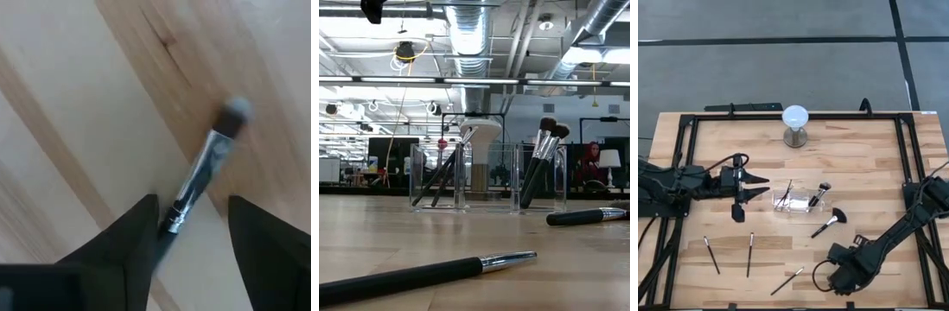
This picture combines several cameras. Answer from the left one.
(1) To point the jaws dead-on at the slim brush at pixel [204, 169], how much should they move horizontally and vertically in the gripper's own frame?
Solution: Right: 3 mm and up: 17 mm.
